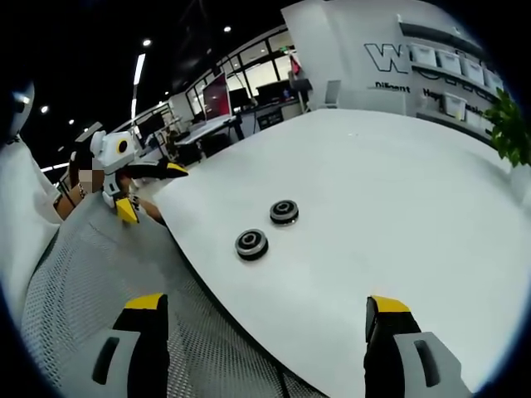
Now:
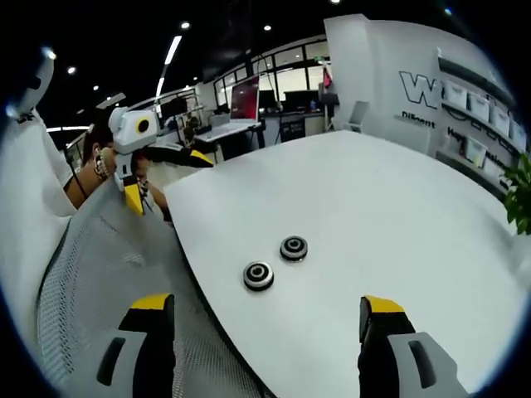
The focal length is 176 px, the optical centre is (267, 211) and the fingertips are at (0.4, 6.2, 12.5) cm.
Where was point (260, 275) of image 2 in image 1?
[253, 242]
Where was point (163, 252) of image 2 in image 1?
[157, 252]
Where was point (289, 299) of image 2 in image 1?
[285, 264]
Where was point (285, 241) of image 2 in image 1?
[274, 206]
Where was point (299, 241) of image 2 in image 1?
[288, 203]
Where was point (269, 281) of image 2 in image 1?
[263, 247]
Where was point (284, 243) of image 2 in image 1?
[273, 208]
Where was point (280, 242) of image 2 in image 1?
[268, 209]
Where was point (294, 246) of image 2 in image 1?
[283, 208]
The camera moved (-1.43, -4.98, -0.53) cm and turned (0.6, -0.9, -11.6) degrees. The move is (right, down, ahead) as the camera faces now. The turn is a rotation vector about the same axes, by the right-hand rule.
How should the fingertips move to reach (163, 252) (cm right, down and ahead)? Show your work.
In image 1: (157, 252)
Lens distortion: too large to triangulate
Depth by eye: about 27.0 cm
Right of the camera: about -18.8 cm
Down from the camera: about 7.4 cm
Offset = (right, down, depth) - fingertips = (-18.8, 7.4, 27.0) - (0.4, 6.2, 12.5) = (-19.2, 1.2, 14.5) cm
Would the fingertips close on that exact spot? no
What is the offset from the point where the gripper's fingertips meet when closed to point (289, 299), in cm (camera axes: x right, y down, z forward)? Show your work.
In image 1: (285, 264)
Lens distortion: too large to triangulate
Depth by eye: about 21.1 cm
Right of the camera: about 3.0 cm
Down from the camera: about 11.7 cm
Offset = (right, down, depth) - fingertips = (3.0, 11.7, 21.1) - (0.4, 6.2, 12.5) = (2.6, 5.5, 8.6) cm
Would the fingertips close on that exact spot? no
